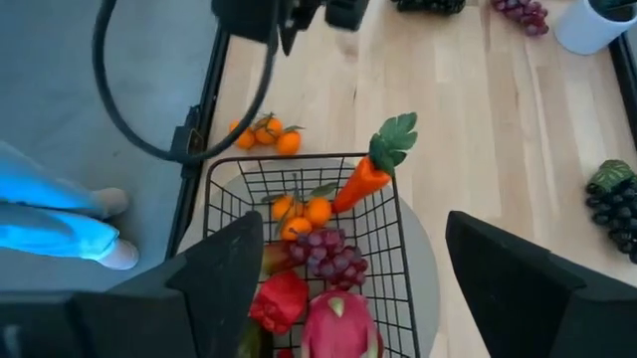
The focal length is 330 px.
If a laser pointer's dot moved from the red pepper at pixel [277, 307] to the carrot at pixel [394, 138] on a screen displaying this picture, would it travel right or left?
right
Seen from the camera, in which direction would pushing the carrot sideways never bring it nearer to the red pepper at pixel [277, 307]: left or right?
right
